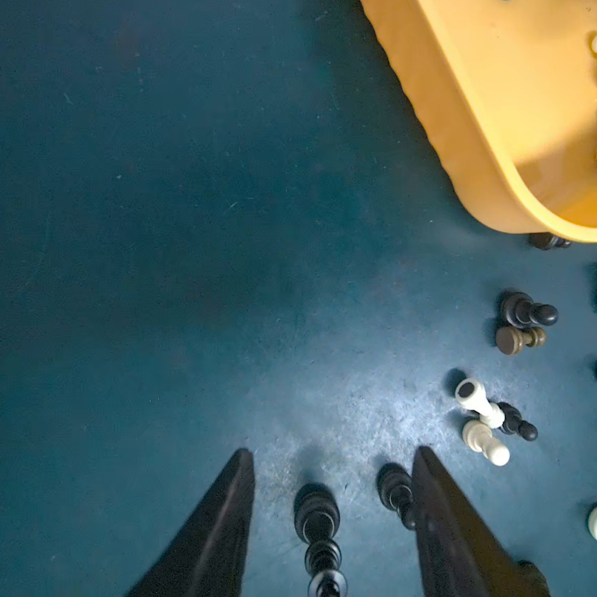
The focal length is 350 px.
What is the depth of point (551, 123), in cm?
21.4
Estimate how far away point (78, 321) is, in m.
0.181
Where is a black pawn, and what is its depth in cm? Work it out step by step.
Pixel: (523, 312)
Endpoints: (502, 302), (551, 324)
Apparent span = √((551 − 502)² + (324 − 302)²) = 54 px
True span ≈ 2.9 cm
Depth = focal length × true span ÷ apparent span = 350 × 2.9 ÷ 54 = 18.8 cm
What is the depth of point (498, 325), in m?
0.212
